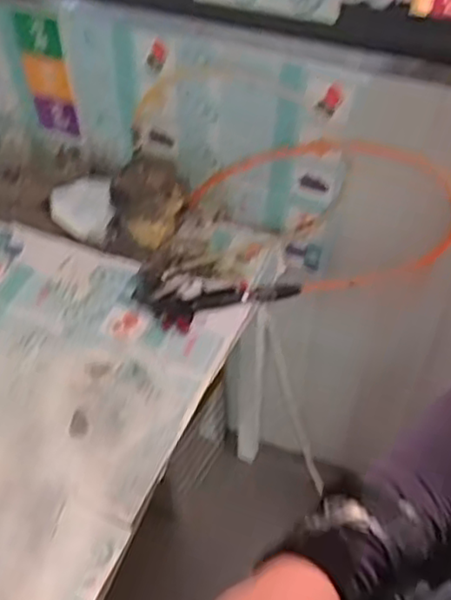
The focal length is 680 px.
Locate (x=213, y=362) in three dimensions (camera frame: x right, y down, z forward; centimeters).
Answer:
(-1.9, 9.5, 99.1)

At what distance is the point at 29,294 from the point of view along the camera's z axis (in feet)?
3.528

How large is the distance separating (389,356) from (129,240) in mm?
692

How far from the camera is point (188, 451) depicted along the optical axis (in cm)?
167.3

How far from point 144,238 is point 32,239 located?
0.198 m

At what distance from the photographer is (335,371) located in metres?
1.562

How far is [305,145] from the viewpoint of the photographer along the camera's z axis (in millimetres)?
1031

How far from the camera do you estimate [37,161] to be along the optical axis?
1.259 meters

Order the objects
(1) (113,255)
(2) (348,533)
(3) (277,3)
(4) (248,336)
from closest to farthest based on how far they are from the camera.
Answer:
(2) (348,533)
(3) (277,3)
(1) (113,255)
(4) (248,336)

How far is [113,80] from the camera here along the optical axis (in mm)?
1093

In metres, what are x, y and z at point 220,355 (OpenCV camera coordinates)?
(-0.009, 0.085, 0.995)

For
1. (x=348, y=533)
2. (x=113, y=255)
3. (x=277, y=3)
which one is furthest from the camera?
(x=113, y=255)

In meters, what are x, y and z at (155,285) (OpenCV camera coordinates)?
(-0.110, -0.019, 1.050)

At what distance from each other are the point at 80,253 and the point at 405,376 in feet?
2.728

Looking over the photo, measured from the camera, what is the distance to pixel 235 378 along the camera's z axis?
61.30 inches

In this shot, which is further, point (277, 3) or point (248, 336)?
point (248, 336)

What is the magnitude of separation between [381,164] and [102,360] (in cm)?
50.6

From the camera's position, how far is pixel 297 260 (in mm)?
1225

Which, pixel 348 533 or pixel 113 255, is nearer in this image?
pixel 348 533

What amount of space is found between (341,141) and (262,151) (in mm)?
119

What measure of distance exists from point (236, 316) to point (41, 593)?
0.494 meters

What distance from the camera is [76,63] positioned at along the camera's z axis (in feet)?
3.562
